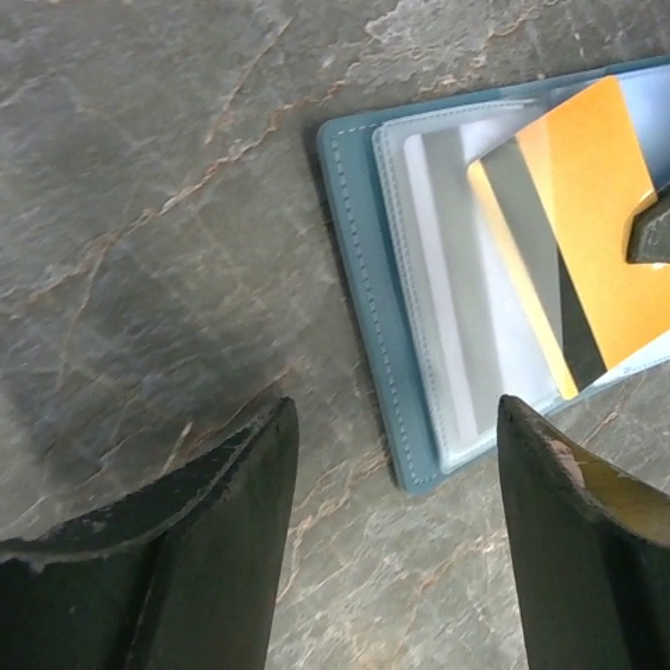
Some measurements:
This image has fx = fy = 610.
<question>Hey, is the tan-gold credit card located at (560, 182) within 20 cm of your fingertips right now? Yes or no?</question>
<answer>yes</answer>
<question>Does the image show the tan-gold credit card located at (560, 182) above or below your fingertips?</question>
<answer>above</answer>
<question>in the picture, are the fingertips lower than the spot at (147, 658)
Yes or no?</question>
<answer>no</answer>
